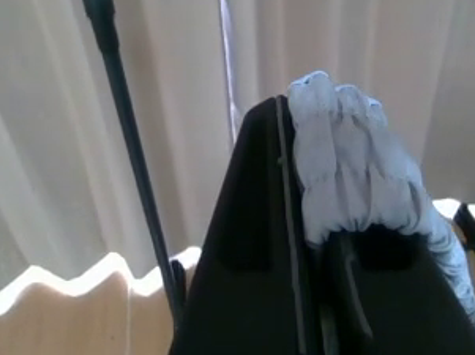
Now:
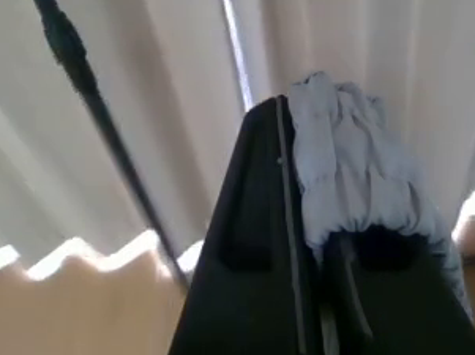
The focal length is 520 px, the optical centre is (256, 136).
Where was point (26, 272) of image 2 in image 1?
out of view
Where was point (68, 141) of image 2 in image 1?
[53, 145]
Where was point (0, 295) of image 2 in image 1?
out of view
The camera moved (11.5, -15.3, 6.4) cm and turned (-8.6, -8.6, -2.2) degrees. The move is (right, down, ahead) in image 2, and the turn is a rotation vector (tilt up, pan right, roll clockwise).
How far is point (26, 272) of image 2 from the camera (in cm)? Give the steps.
Match in image 1: out of view, so can't triangulate
Depth ≈ 132.2 cm
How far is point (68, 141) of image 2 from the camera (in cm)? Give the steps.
Match in image 1: (53, 145)
Lens distortion: small
Without the rotation = (53, 145) rotated by (8.6, 8.6, 2.2) degrees = (138, 62)
Parallax in y = 62 − 141 = -79 px
Pixels from centre = 62 − 136 = -74 px
Depth = (focal length × move down − pixels from centre × move ahead) / parallax = (520 × (-15.3) − (-74) × 6.4) / (-79) = (-7956 − (-473.6)) / (-79) = -7482.4 / (-79) = 94.7 cm
